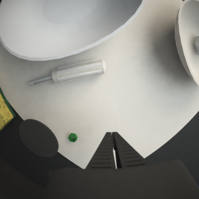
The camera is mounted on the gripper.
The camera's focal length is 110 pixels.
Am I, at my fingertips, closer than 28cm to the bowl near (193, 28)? yes
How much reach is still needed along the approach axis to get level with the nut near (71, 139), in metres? About 0.033m along the axis.
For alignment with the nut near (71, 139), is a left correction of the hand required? yes
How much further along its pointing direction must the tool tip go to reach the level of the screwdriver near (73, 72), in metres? Approximately 0.019m.
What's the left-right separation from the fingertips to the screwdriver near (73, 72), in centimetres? That's 4.3cm to the left.
